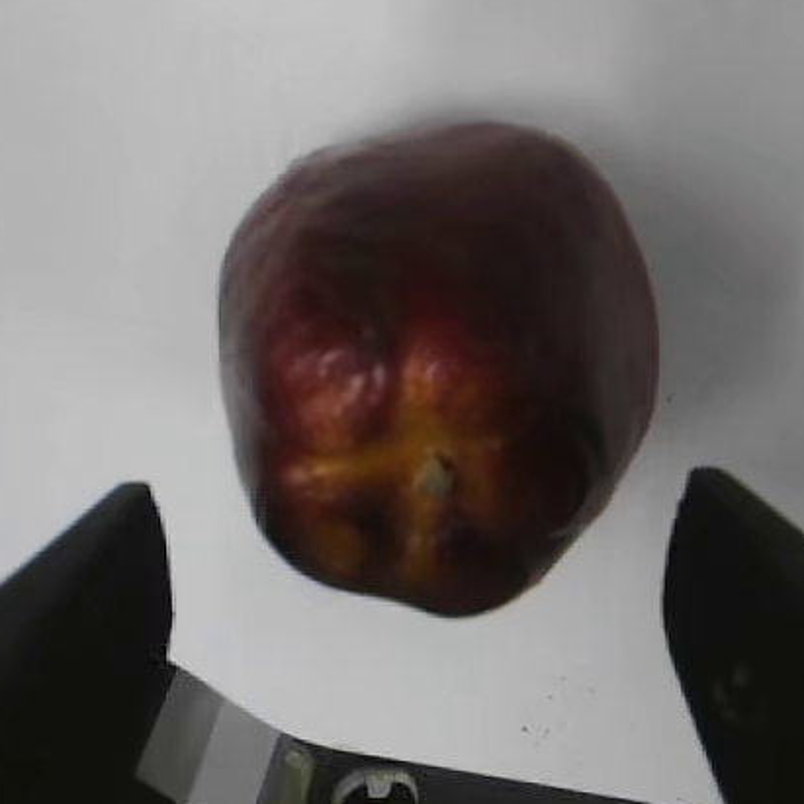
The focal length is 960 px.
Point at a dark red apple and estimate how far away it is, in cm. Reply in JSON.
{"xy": [437, 319], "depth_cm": 10.2}
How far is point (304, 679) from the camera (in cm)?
23.1
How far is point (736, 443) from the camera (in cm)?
19.4
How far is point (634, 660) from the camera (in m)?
0.222
